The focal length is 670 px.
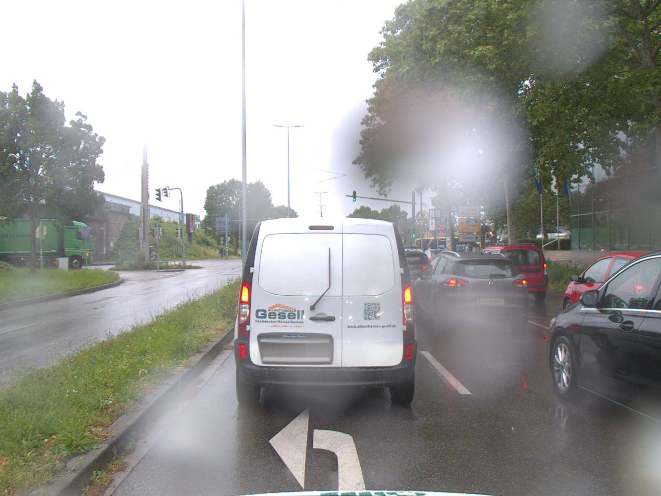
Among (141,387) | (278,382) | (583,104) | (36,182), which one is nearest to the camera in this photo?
(278,382)

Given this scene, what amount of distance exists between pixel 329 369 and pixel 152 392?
1715mm

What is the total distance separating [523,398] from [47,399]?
8513 millimetres

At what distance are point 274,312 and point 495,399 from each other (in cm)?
700

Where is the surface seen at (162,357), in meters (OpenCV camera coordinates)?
(-1.80, 1.11, 7.15)

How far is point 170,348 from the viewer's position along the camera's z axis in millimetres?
7903

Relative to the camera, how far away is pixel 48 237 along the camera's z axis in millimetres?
51636

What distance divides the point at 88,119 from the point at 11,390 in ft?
89.3

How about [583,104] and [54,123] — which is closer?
[583,104]

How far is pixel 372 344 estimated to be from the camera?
19.8 feet

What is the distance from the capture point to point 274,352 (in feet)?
19.7

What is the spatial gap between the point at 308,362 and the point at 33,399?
227 cm

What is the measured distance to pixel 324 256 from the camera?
6034mm

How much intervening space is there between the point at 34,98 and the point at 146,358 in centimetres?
2704

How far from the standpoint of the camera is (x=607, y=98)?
1788 centimetres

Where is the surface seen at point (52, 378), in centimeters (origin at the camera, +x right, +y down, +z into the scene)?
(-277, 124, 668)

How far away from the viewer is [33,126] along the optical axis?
30.3 metres

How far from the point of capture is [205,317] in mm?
11220

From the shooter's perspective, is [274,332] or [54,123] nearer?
[274,332]

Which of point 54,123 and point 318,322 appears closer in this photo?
point 318,322

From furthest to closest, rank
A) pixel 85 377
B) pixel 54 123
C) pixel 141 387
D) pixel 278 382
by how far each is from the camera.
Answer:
pixel 54 123, pixel 85 377, pixel 141 387, pixel 278 382

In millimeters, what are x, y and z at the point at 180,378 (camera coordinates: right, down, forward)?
(-1368, 1139, 6118)

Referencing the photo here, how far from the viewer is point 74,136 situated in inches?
1212
